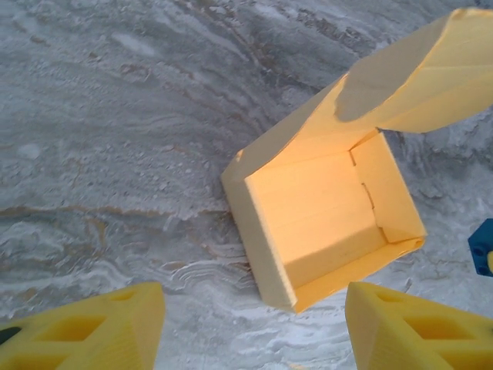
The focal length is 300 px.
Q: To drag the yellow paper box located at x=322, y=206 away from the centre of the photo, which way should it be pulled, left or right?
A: Right.
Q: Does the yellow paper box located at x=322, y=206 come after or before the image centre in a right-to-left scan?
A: Before.
